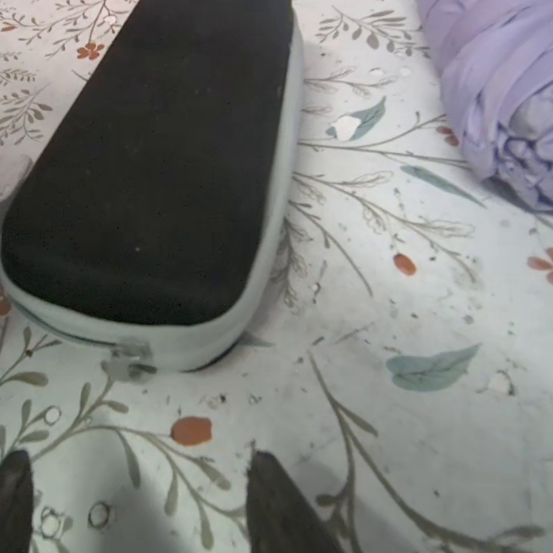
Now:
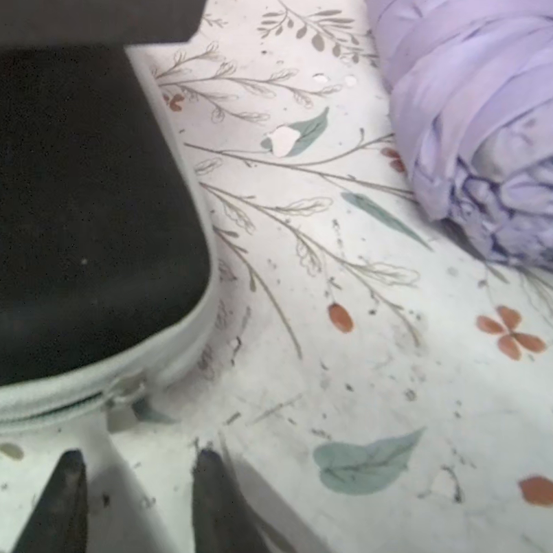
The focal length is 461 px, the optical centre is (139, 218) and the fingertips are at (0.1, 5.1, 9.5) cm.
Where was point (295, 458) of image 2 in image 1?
[371, 367]
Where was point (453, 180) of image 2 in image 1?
[496, 142]
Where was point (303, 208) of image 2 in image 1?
[367, 181]
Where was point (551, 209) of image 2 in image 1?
out of view
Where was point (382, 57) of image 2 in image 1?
[433, 48]
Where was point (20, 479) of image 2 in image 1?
[155, 386]
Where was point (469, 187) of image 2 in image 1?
[510, 147]
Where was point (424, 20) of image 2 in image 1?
[467, 12]
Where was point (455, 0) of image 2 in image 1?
out of view
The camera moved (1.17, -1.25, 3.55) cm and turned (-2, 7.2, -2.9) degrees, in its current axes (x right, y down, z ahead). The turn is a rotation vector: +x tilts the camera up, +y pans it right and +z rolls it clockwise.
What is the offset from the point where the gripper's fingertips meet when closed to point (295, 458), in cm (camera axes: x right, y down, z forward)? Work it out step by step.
Same point in image 1: (371, 367)
Lens distortion: small
With the camera's turn undone = (371, 367) rotated by (2, -7.2, 2.9) degrees = (294, 352)
Parallax in y = 352 − 458 = -106 px
Pixels from centre = 352 − 218 = 134 px
Depth = (focal length × move down − pixels from centre × move ahead) ÷ parallax = (461 × (-1.25) − 134 × 3.55) ÷ (-106) = (-576.25 − 475.7) ÷ (-106) = -1051.95 ÷ (-106) = 9.9 cm
Right of the camera ≈ 3.4 cm
Down from the camera ≈ 4.8 cm
From the fingertips = (right, down, depth) − fingertips = (3.4, 4.8, 9.9) − (0.1, 5.1, 9.5) = (3.3, -0.3, 0.4) cm
Between the fingers? maybe
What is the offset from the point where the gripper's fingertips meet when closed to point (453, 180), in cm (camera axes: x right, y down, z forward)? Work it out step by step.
Same point in image 1: (496, 142)
Lens distortion: small
With the camera's turn undone = (496, 142) rotated by (2, -7.2, 2.9) degrees = (416, 148)
Parallax in x = 416 − 453 = -37 px
Pixels from centre = 416 − 139 = 277 px
Depth = (focal length × move right − pixels from centre × move ahead) ÷ parallax = (461 × 1.17 − 277 × 3.55) ÷ (-37) = (539.37 − 983.35) ÷ (-37) = -443.98 ÷ (-37) = 12.0 cm
Right of the camera = (x − centre x) × depth ÷ focal length = (453 − 139) × 12.0 ÷ 461 = 8.2 cm
Down from the camera = (y − centre y) × depth ÷ focal length = (180 − 218) × 12.0 ÷ 461 = -1.0 cm
From the fingertips = (right, down, depth) − fingertips = (8.2, -1.0, 12.0) − (0.1, 5.1, 9.5) = (8.1, -6.1, 2.5) cm
Between the fingers? no
